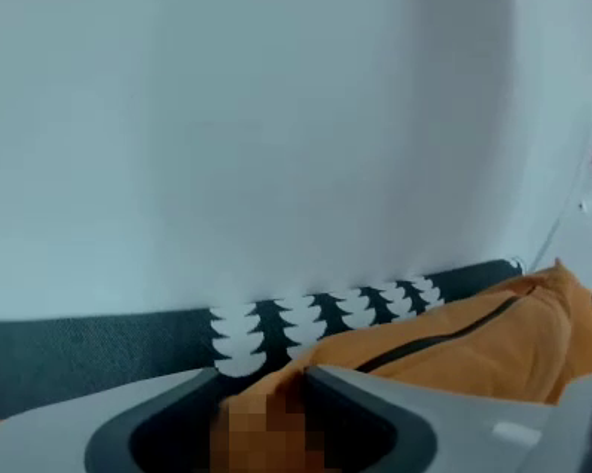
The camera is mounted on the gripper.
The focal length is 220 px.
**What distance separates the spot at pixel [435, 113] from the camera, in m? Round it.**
0.21 m

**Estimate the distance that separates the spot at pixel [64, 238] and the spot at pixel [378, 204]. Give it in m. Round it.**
0.29 m

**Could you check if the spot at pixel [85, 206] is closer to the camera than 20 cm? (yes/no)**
yes

